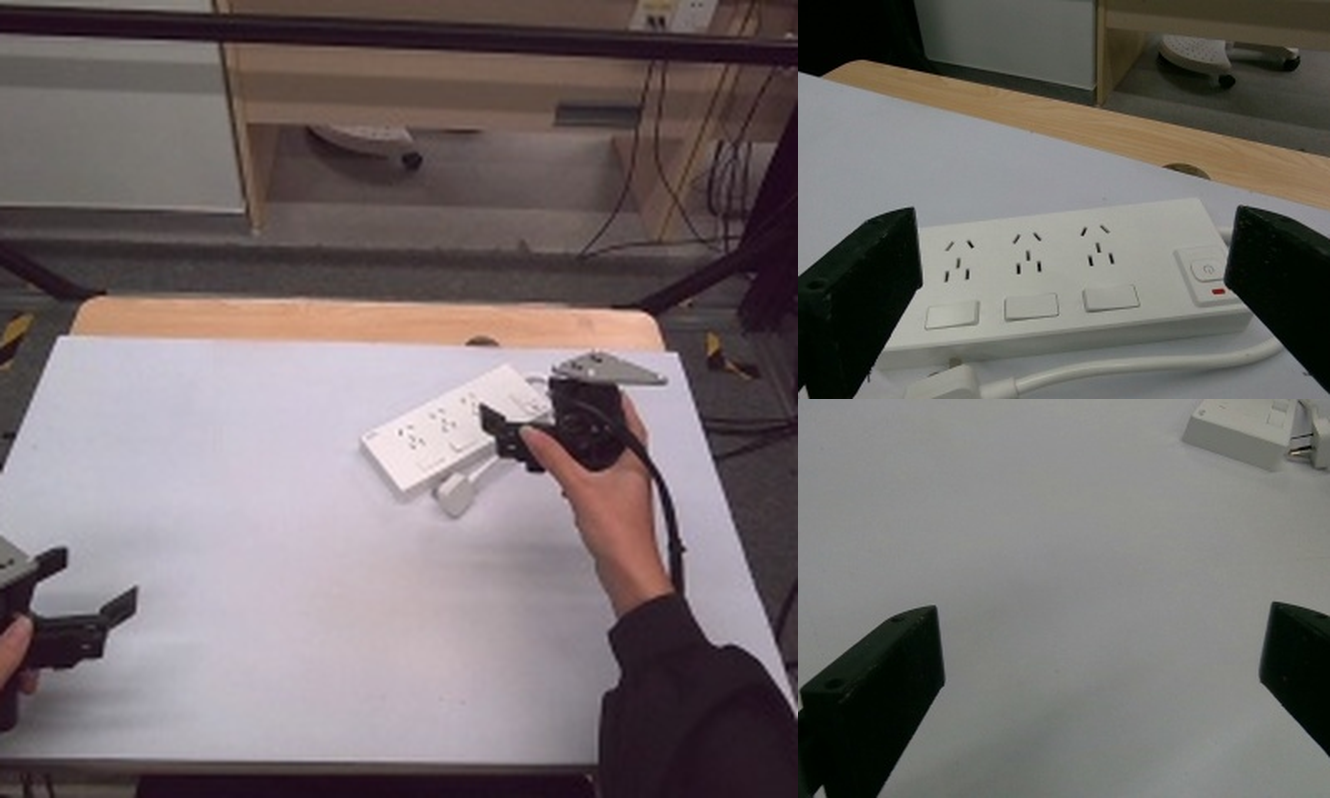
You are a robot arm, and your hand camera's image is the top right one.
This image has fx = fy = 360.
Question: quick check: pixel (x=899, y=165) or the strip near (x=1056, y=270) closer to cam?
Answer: Of pixel (x=899, y=165) and the strip near (x=1056, y=270), the one in front from the camera's view is the strip near (x=1056, y=270).

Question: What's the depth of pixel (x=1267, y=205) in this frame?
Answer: Pixel (x=1267, y=205) lies at roughly 279 millimeters from the camera.

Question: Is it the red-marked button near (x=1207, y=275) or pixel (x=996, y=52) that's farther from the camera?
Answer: In this photo, of the red-marked button near (x=1207, y=275) and pixel (x=996, y=52), the more distant one is pixel (x=996, y=52).

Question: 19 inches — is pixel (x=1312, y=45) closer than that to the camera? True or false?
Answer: False.

